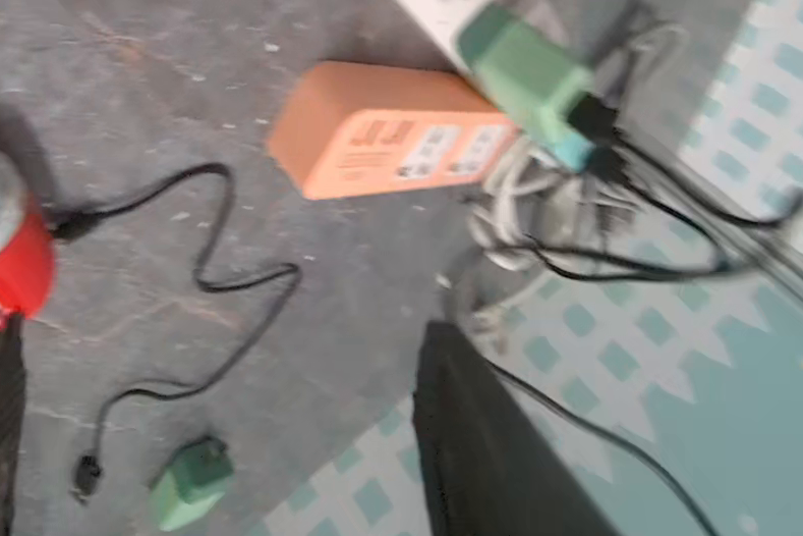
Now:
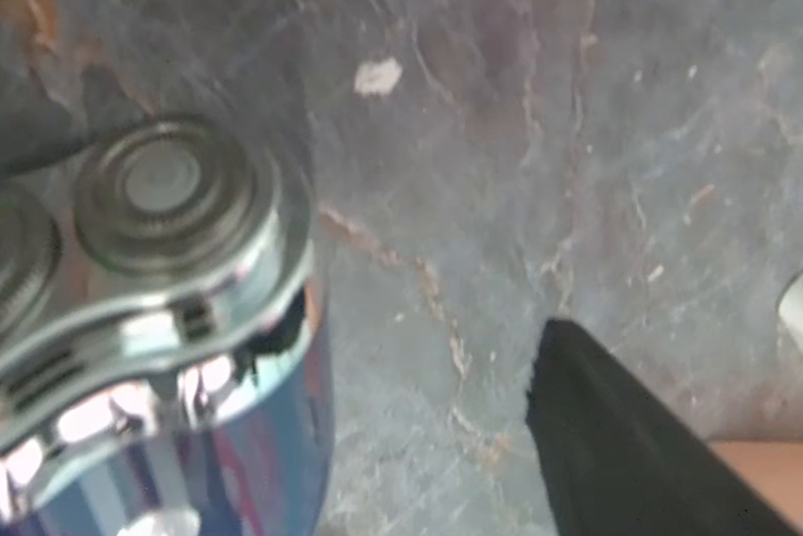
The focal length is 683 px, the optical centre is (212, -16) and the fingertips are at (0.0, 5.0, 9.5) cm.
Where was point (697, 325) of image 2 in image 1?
out of view
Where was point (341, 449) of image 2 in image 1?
out of view
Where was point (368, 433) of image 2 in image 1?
[15, 26]
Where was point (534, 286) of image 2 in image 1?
out of view
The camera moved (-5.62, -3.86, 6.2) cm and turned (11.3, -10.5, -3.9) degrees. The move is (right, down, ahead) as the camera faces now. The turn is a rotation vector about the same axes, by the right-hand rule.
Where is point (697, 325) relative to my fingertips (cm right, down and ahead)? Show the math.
Same point in image 1: out of view, so can't triangulate
Depth ≈ 17.5 cm
Right of the camera ≈ 12.4 cm
Down from the camera ≈ 8.2 cm
From the fingertips = (right, down, depth) - fingertips = (12.4, 8.2, 17.5) - (0.0, 5.0, 9.5) = (12.4, 3.2, 8.0) cm
Between the fingers? no
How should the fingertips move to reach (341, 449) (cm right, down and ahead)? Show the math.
Same point in image 1: out of view, so can't triangulate
Depth ≈ 14.2 cm
Right of the camera ≈ 2.7 cm
Down from the camera ≈ 9.1 cm
From the fingertips = (right, down, depth) - fingertips = (2.7, 9.1, 14.2) - (0.0, 5.0, 9.5) = (2.7, 4.1, 4.7) cm
Between the fingers? no
